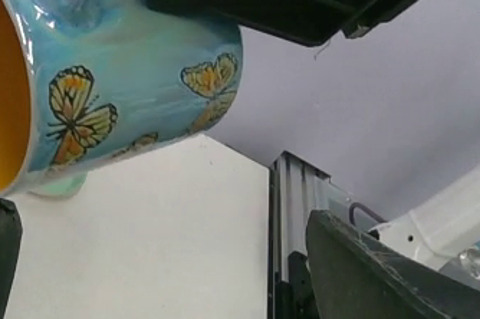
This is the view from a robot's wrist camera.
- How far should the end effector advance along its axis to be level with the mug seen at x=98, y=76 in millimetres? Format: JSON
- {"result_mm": 52}
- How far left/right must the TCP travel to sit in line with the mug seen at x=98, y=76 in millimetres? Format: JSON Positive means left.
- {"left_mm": 21}
